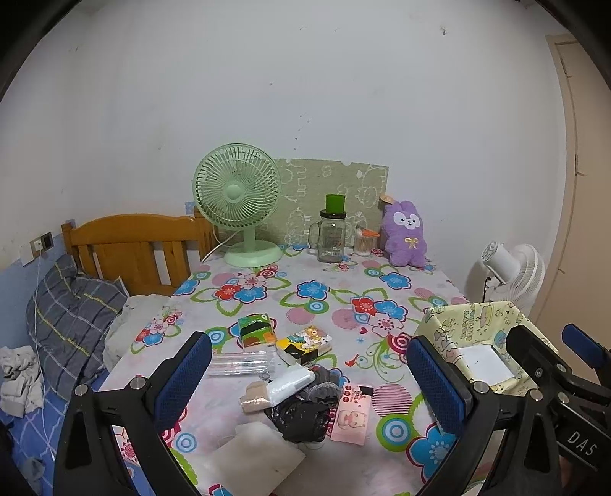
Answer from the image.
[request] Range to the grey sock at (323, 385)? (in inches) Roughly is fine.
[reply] 10 inches.
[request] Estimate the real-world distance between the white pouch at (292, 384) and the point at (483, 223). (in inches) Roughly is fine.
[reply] Somewhere around 36 inches.
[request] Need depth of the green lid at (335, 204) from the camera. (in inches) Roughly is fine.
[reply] 24 inches.
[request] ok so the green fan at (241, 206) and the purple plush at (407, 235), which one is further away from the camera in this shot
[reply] It's the purple plush.
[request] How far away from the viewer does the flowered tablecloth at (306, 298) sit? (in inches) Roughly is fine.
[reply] The flowered tablecloth at (306, 298) sits about 19 inches away.
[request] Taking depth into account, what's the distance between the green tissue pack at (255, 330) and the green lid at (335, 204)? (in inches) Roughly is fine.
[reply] That's roughly 16 inches.
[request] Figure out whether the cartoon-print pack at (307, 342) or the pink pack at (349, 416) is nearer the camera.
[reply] Going with the pink pack.
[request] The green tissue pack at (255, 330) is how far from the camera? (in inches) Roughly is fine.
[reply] The depth is 14 inches.
